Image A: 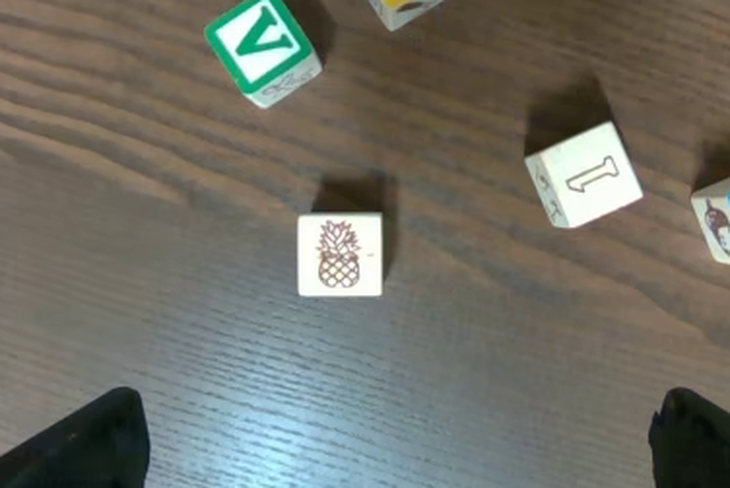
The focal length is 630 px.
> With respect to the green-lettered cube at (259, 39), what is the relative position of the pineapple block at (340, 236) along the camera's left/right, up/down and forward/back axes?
Right by 30 millimetres; down by 71 millimetres; back by 0 millimetres
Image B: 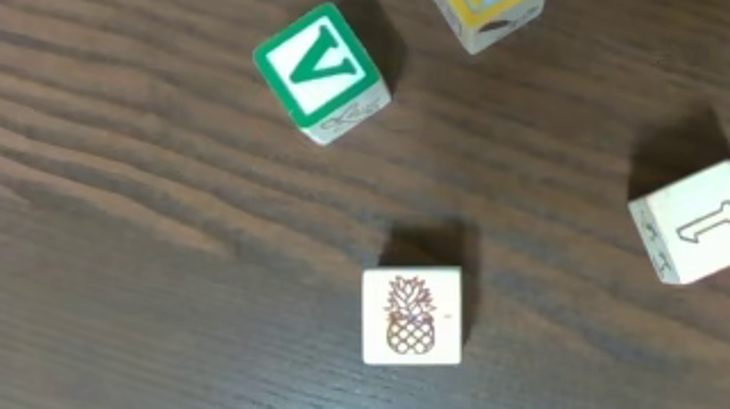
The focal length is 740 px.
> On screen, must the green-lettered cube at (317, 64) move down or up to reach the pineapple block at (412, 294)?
Down
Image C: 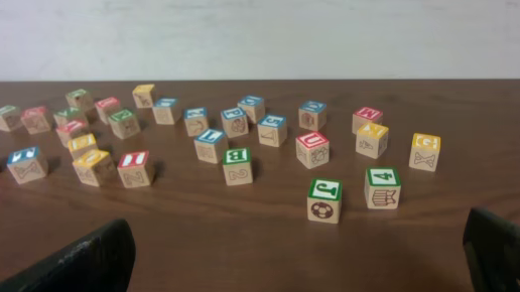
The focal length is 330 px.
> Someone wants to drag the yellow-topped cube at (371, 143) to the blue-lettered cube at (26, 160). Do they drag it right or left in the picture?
Left
